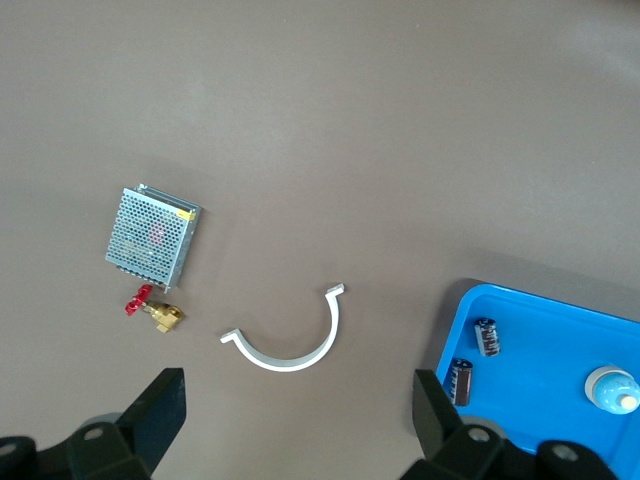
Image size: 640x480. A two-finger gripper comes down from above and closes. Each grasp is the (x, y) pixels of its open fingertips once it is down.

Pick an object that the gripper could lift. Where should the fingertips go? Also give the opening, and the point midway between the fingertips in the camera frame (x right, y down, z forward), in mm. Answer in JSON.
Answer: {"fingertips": [[302, 349], [311, 367]], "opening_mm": 31, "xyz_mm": [-25, 173, 586]}

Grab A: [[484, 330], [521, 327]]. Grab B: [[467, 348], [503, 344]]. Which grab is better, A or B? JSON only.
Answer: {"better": "B", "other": "finger_hits_object"}

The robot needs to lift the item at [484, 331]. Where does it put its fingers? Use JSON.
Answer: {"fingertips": [[466, 336], [499, 330]]}

